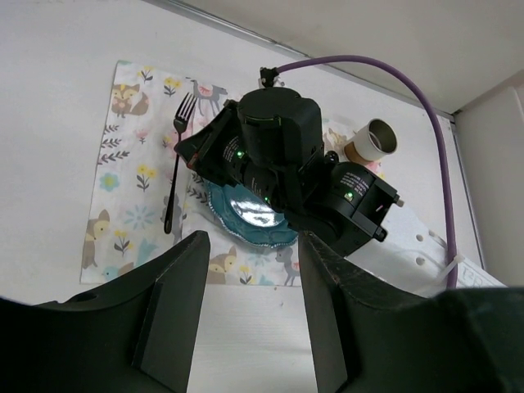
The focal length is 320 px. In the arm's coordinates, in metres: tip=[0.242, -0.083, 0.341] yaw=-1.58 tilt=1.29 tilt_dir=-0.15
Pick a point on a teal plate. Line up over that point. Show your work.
Teal plate: pixel (246, 217)
Where the gripper would land: (154, 293)
Gap right in the picture ≈ 0.129 m
Gap up in the picture ≈ 0.124 m
Picture right, in the arm's axes = (cos(yaw), sin(yaw)) = (cos(-1.58), sin(-1.58)) = (-0.009, -1.000)
Picture up, in the arm's axes = (-sin(yaw), cos(yaw)) = (1.000, -0.009)
Move = gap right × picture right + gap up × picture up = 0.129 × (-0.009, -1.000) + 0.124 × (1.000, -0.009) = (0.123, -0.130) m
Target = tip + move = (0.242, -0.083) + (0.123, -0.130) = (0.365, -0.213) m
Distance to move = √(0.123² + (-0.130)²) = 0.179 m
Lined up before moving (within 0.02 m)? 0.179 ≥ 0.02, so no
